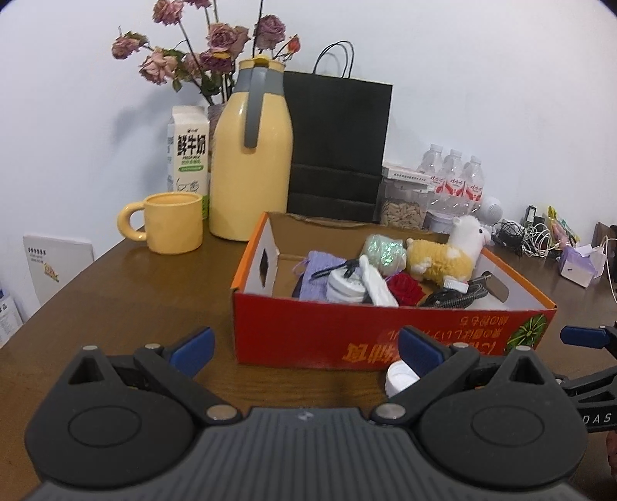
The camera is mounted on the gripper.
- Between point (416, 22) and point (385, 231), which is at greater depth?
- The more distant is point (416, 22).
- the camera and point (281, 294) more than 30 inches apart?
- no
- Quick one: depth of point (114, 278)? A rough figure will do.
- Close to 12 inches.
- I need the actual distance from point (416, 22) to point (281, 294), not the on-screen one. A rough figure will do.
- Estimated: 30 inches.
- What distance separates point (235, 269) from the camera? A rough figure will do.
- It's 15 inches away.
